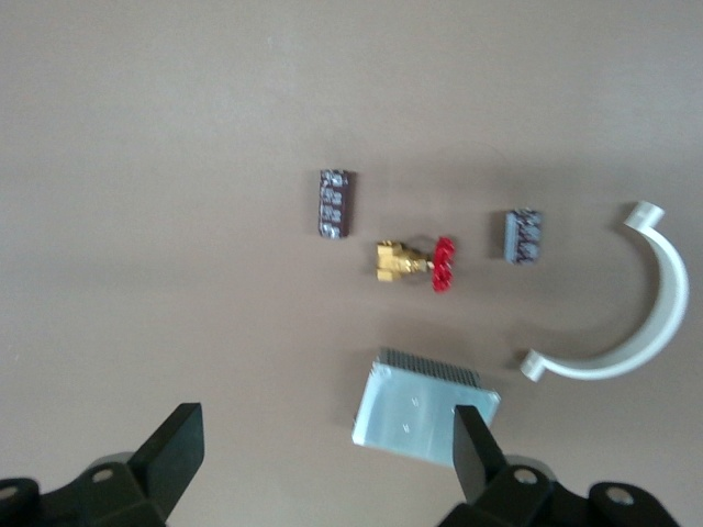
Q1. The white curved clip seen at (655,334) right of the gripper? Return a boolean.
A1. True

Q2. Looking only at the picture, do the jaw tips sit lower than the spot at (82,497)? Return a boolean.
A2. False

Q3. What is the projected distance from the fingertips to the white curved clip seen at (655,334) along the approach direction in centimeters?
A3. 24.4

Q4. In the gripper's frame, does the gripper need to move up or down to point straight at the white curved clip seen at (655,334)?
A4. down

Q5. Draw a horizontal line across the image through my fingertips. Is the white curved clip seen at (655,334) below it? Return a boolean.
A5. False

